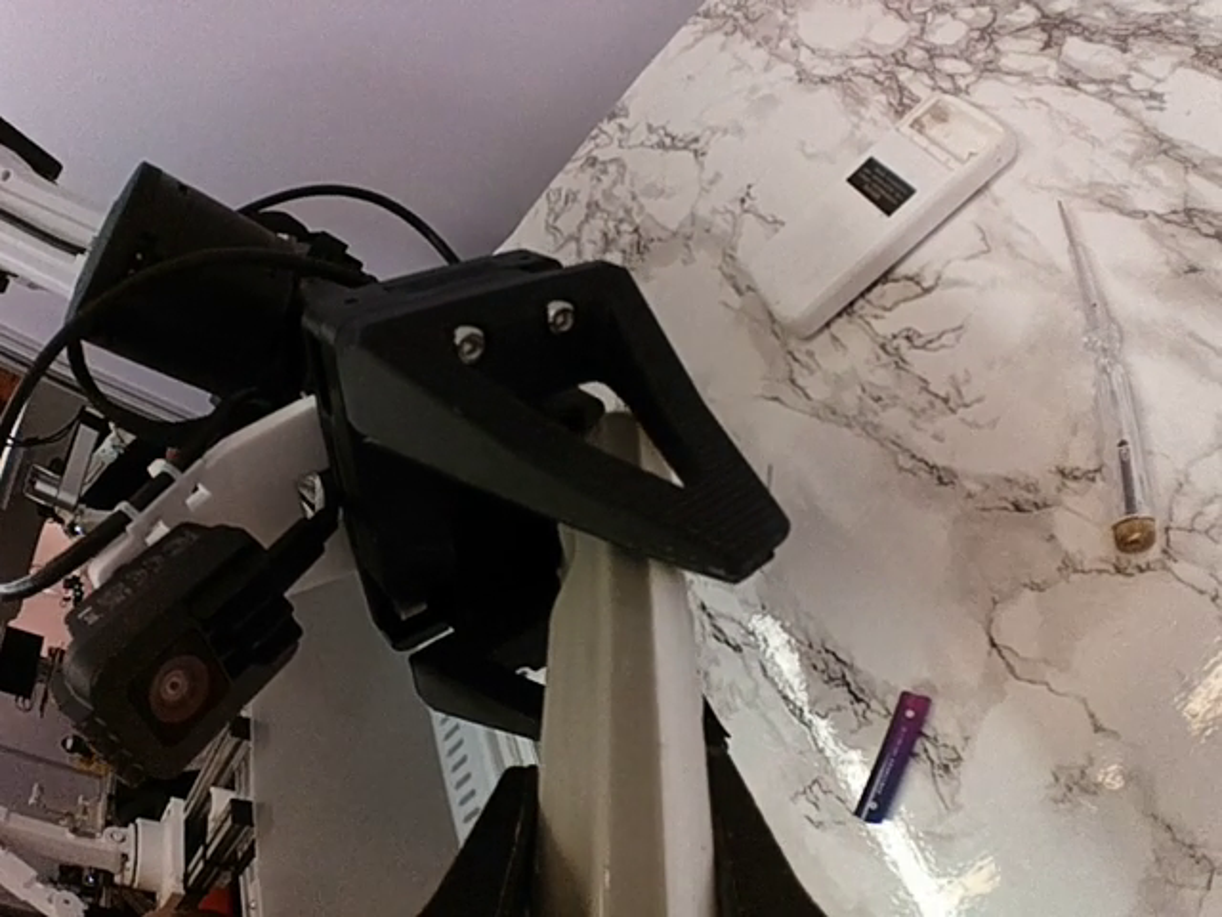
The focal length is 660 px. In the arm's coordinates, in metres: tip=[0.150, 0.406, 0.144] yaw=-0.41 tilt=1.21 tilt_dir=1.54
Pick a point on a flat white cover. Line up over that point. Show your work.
Flat white cover: at (888, 186)
Spot straight below the gripper: (909, 785)
Offset right in the image ≈ 0.063 m (as if seen from straight overhead; perspective puts the point's pixel left of the landing spot)
Offset up in the image ≈ 0.218 m
Image right, in the arm's axes = (cos(yaw), sin(yaw)) = (cos(-0.41), sin(-0.41)) = (0.917, -0.399)
Image up, in the arm's axes = (-sin(yaw), cos(yaw)) = (0.399, 0.917)
Move = offset right × image right + offset up × image up = 0.063 × (0.917, -0.399) + 0.218 × (0.399, 0.917) = (0.145, 0.175) m
New position = tip + move = (0.150, 0.406) + (0.145, 0.175) = (0.295, 0.581) m
Length of the move = √(0.145² + 0.175²) = 0.227 m
Lined up before the move (within 0.02 m)? 0.227 ≥ 0.02, so no
